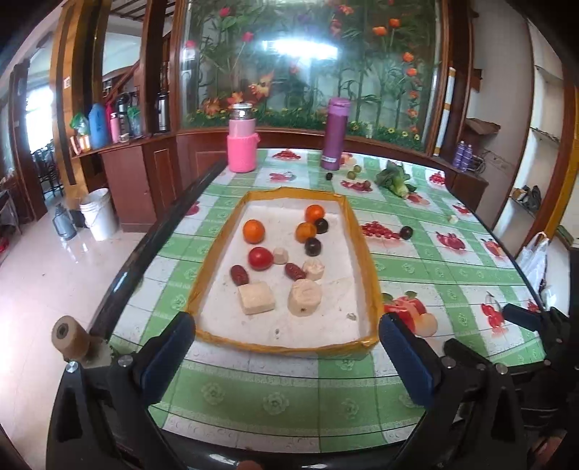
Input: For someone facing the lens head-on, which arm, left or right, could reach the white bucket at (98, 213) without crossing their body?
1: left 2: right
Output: 2
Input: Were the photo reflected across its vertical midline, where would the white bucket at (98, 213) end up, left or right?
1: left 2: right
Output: 2
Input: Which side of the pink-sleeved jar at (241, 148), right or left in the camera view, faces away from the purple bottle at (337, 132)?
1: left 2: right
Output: 1
